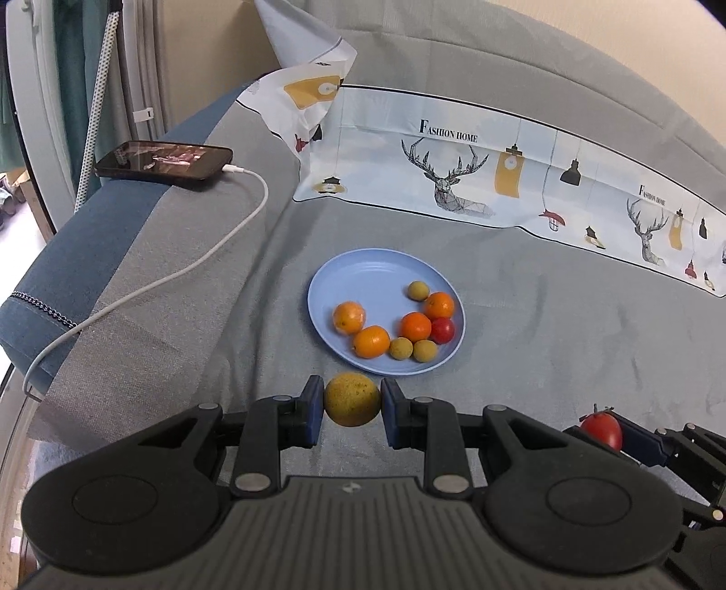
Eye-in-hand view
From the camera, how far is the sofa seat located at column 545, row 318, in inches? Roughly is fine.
The depth is 18 inches.

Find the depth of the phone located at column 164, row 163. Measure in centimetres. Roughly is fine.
The phone located at column 164, row 163 sits about 30 centimetres away.

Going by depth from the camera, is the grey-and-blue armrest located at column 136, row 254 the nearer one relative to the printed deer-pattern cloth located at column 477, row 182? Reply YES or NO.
YES

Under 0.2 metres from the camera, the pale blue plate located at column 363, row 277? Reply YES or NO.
NO

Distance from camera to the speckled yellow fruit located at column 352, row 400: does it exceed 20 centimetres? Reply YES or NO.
NO

